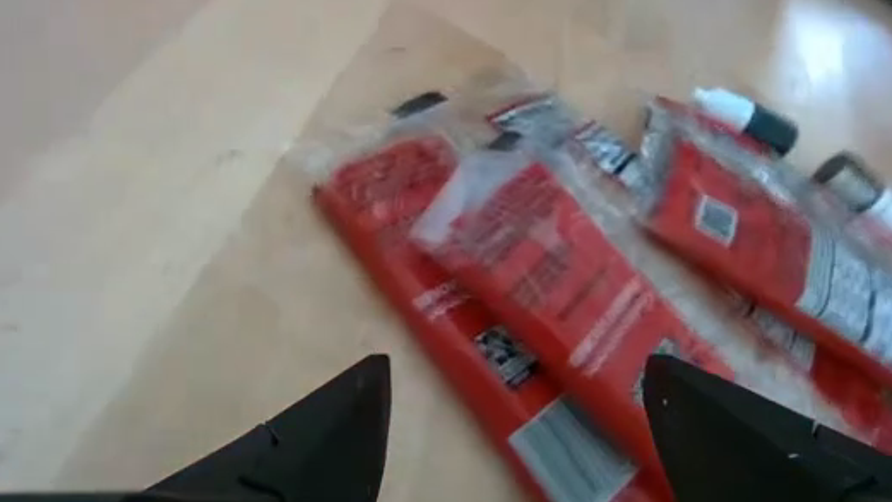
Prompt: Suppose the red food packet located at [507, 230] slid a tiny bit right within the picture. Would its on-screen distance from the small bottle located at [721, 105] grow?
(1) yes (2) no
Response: (2)

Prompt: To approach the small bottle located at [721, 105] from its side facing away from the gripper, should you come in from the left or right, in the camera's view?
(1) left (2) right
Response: (2)

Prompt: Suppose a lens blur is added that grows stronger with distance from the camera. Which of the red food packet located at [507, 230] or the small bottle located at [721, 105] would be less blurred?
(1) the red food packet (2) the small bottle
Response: (1)

